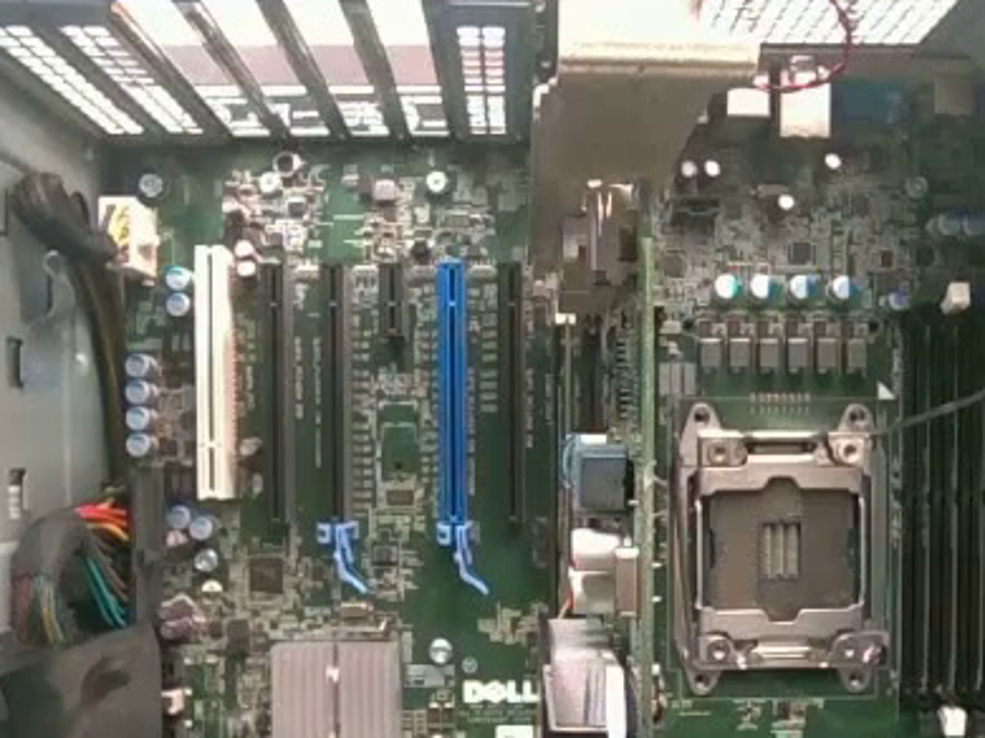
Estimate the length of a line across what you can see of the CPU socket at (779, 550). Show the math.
True span ≈ 8.4 cm
Edge pixels: (779, 430), (779, 668)
Span in the image = 668 - 430 = 238 px
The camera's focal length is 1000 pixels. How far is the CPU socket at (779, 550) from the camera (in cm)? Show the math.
Distance = focal length × true span / span in the image = 1000 × 8.4 / 238 = 35.3 cm
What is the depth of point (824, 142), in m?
0.349
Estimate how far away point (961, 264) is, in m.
0.351
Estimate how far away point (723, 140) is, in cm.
34.2
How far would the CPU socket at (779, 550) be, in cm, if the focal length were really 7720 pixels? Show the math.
Distance = focal length × true span / span in the image = 7720 × 8.4 / 238 = 272.5 cm
